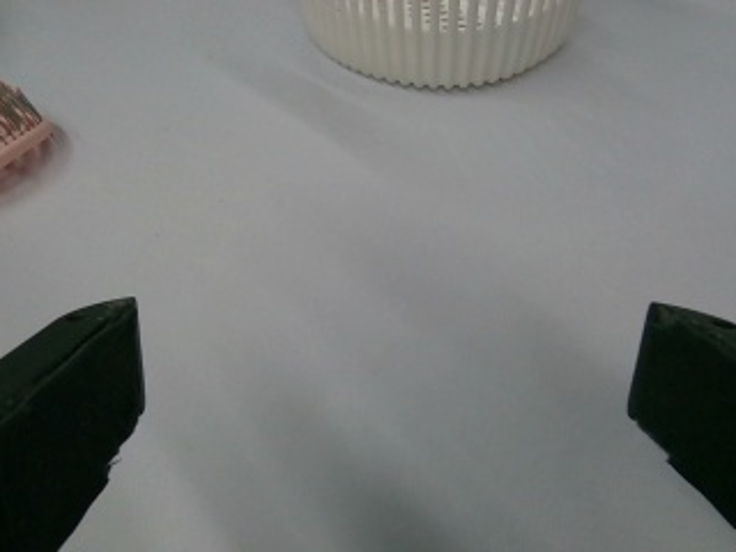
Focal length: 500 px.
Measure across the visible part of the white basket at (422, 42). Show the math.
Real size ≈ 12.4 cm
Edges: (316, 43), (562, 43)
Size in the image = 562 - 316 = 246 px
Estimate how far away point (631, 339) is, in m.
0.157
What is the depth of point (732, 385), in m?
0.069
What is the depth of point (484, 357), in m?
0.160
